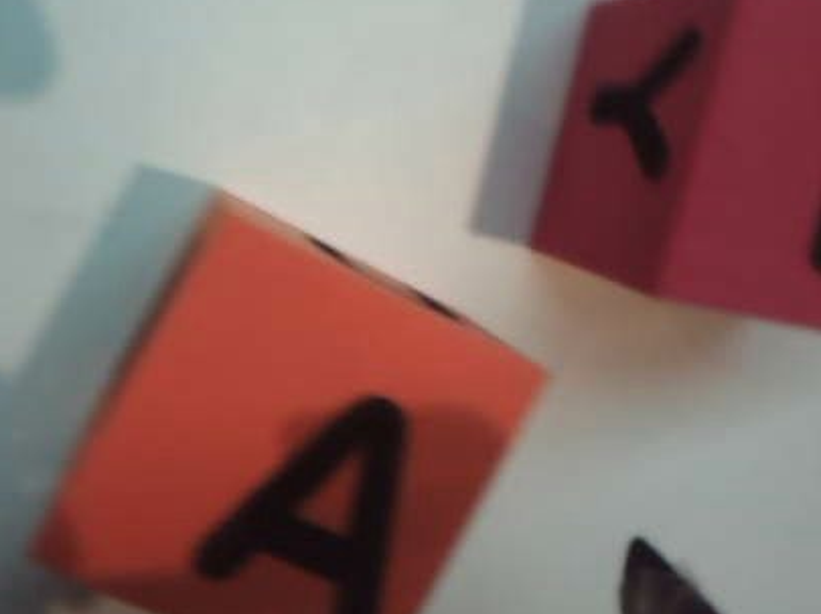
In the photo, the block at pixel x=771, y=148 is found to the right of the gripper.
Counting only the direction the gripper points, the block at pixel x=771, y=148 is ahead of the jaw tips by 2 inches.
